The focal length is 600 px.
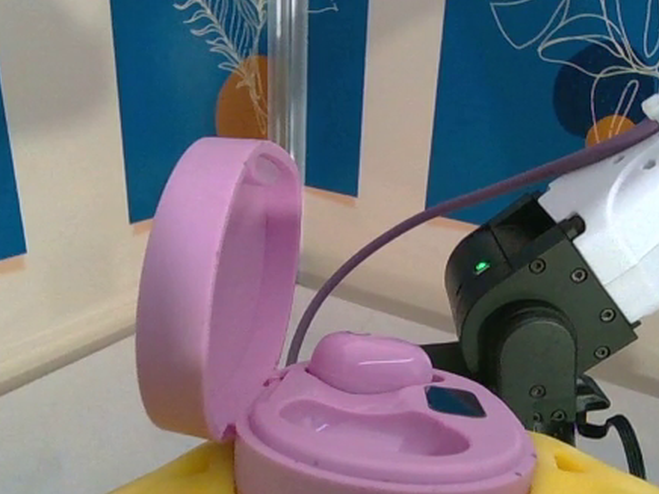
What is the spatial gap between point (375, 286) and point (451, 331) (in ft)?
0.547

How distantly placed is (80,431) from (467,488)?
0.580 metres

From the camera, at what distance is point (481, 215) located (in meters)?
0.772

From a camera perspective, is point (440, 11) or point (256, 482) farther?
point (440, 11)

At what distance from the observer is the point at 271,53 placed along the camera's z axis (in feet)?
2.834

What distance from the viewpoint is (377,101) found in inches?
32.37

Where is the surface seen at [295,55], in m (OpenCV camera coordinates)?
(-0.048, -0.276, 0.863)

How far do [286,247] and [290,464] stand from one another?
0.051m

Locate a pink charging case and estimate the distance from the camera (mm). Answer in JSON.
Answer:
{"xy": [377, 490], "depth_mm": 59}

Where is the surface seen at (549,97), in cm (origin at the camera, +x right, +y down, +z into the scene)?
(26.0, -17.7, 68.4)

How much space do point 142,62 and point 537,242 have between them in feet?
1.931

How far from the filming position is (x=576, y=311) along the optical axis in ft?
0.752

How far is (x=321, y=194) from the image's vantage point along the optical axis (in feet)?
3.021

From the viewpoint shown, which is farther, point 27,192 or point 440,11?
point 440,11

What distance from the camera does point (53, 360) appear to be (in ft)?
2.263

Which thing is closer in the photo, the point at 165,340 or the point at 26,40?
the point at 165,340

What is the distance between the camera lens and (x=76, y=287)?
0.692m

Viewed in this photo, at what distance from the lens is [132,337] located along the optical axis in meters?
0.732
